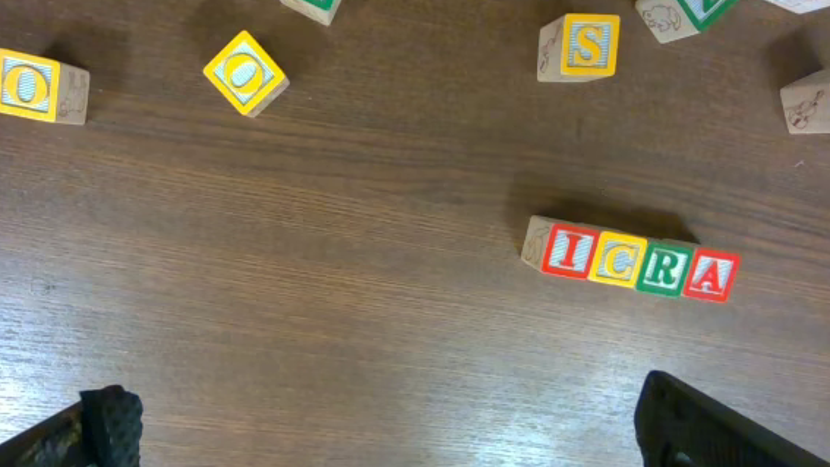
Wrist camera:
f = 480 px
1. how far left-right is the yellow cube at pixel (580, 38) relative to the hand
In cm, please.
Right: 11.0 centimeters
2. Would the jaws have to travel up or down in the wrist-cam image to be aimed directly at the yellow cube at pixel (580, 38)?
Up
3. Approach-axis distance from fingertips to the yellow cube at pixel (580, 38), please. In cm, please.
20.2 centimeters
